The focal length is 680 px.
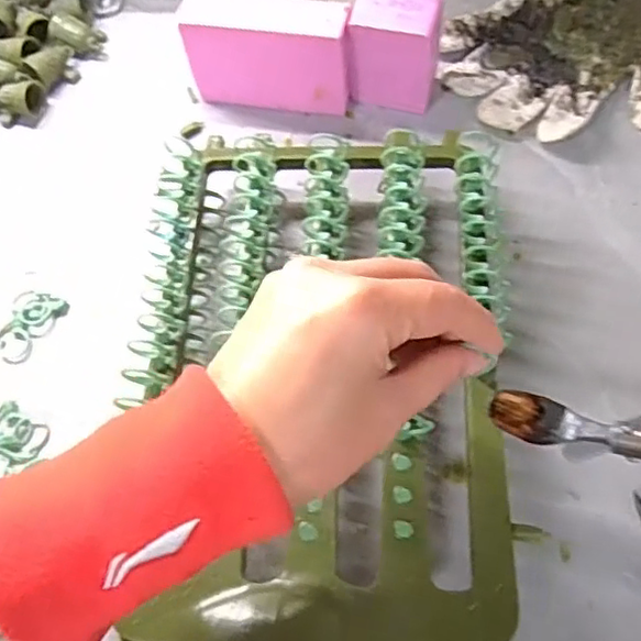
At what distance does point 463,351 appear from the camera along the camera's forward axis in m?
0.280

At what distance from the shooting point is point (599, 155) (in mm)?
445

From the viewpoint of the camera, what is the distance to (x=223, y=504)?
0.216 meters

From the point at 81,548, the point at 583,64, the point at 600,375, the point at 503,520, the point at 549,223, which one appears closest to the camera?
the point at 81,548

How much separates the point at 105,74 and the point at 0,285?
0.186 metres

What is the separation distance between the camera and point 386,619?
0.940ft

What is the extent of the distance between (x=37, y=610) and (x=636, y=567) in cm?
27.2

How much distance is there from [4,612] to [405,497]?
0.172 metres

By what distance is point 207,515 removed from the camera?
0.214 m

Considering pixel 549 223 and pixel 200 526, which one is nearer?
pixel 200 526

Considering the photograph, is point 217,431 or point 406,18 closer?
point 217,431

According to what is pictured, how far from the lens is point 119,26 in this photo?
0.529 metres

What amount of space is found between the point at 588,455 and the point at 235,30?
0.330 meters

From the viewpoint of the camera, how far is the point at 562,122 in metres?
0.446

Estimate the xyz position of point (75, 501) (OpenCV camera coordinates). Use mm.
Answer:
(-78, 57, 215)

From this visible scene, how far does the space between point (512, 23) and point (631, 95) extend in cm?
10.0

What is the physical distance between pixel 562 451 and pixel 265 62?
1.006 feet

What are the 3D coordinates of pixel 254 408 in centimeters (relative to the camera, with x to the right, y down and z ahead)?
(-2.2, 2.9, 22.3)

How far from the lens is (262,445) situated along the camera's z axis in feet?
0.725

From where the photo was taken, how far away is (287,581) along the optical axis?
0.298 meters

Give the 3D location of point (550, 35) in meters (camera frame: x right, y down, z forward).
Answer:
(0.165, -0.204, 0.485)

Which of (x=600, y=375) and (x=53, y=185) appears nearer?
(x=600, y=375)

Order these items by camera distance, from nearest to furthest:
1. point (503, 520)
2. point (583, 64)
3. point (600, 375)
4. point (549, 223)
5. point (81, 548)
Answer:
point (81, 548) < point (503, 520) < point (600, 375) < point (549, 223) < point (583, 64)
